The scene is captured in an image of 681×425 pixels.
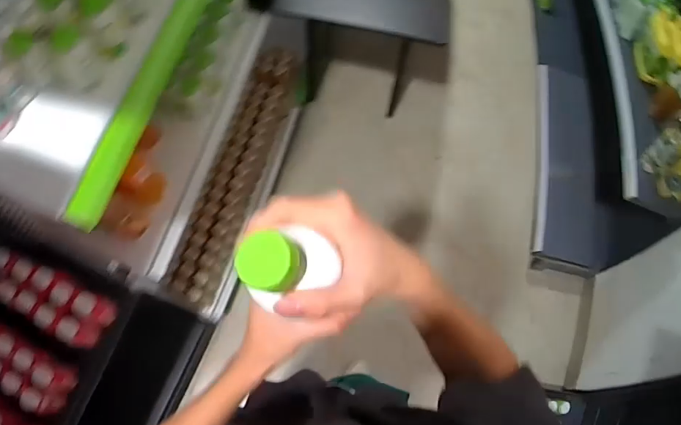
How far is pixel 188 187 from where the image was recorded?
1.012 metres

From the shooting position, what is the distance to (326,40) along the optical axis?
188.2 centimetres

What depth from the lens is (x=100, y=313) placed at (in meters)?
0.808

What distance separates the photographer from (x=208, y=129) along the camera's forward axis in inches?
41.37

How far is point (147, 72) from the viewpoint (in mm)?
668

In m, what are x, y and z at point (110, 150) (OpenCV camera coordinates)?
(-0.346, -0.091, 0.615)

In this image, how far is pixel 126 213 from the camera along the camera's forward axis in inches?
33.20

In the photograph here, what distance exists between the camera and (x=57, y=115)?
2.858 feet

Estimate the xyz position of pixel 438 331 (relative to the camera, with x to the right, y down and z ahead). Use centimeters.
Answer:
(9.7, 11.0, 40.7)

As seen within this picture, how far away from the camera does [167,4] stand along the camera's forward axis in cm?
69.8

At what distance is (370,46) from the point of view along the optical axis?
6.225 ft

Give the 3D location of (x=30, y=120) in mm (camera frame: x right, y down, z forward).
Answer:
(-703, -203, 844)

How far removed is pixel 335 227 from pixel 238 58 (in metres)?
0.936
